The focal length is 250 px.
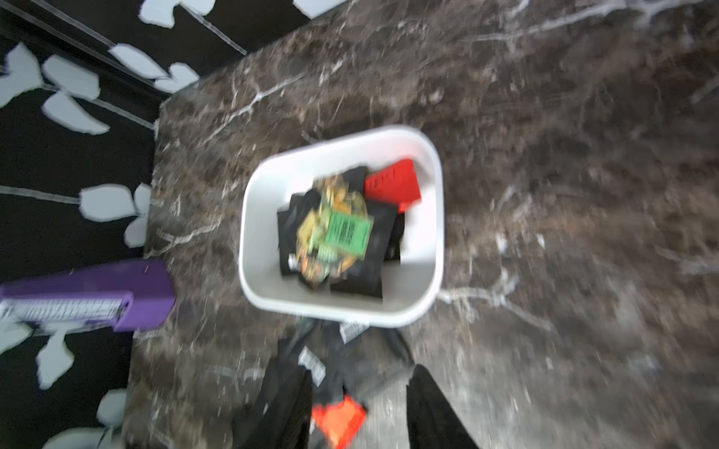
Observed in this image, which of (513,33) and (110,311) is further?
(110,311)

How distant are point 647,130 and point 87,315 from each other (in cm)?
73.5

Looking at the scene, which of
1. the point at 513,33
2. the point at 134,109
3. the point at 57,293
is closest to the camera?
the point at 513,33

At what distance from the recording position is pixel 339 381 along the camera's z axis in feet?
0.919

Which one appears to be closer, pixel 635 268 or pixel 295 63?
pixel 635 268

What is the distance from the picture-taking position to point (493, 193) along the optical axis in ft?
0.795

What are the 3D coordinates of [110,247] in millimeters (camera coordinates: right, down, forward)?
(-534, 35, 547)

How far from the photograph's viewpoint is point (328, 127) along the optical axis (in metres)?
0.348

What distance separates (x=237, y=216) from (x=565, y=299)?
0.435m

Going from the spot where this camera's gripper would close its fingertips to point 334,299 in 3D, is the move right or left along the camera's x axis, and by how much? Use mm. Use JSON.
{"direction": "left", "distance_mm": 24}

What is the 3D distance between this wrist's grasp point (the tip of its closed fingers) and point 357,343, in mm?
198

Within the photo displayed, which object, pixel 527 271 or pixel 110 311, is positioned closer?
pixel 527 271

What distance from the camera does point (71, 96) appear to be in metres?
0.498

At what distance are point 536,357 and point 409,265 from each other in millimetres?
129

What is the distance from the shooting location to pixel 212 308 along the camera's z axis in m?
0.429

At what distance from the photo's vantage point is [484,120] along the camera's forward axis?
0.253 m

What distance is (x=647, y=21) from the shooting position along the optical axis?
20.2cm

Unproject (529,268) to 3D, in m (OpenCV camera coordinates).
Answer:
(0.154, 0.031, 0.222)

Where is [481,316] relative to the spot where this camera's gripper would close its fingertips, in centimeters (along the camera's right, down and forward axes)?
(11.8, 2.5, 14.1)

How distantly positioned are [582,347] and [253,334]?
382 mm

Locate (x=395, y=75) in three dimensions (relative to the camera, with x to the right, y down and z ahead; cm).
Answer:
(4.9, -17.6, 30.7)

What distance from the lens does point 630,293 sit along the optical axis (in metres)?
0.190

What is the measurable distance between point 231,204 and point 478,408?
43.0 cm

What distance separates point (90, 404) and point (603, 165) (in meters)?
0.895

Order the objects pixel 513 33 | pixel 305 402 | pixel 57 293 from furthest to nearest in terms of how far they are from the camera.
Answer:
pixel 57 293 > pixel 513 33 > pixel 305 402

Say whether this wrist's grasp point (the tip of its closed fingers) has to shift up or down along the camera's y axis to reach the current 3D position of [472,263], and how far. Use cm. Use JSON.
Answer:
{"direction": "up", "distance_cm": 2.0}

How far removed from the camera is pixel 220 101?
0.482 m
